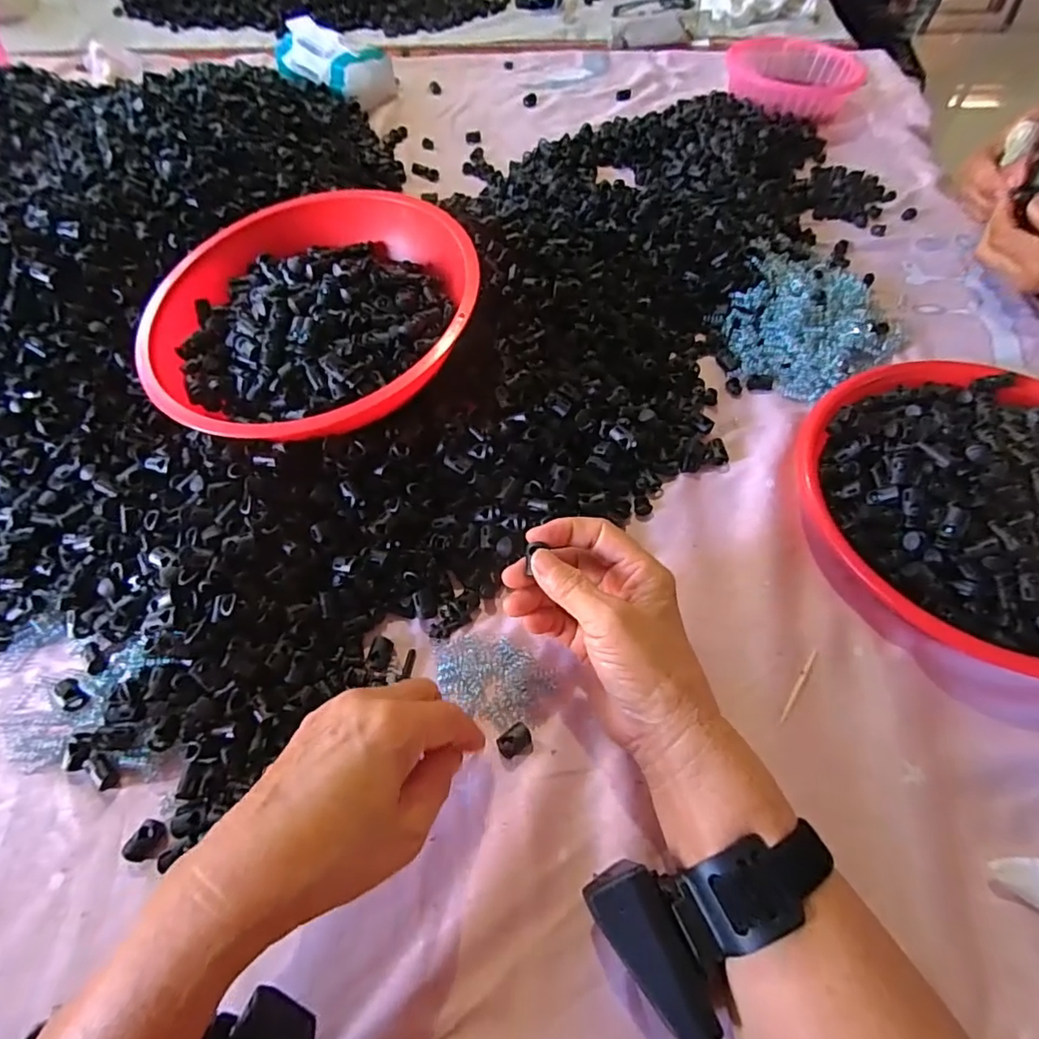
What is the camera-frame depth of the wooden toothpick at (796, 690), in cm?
33.9
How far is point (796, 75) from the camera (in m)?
0.725
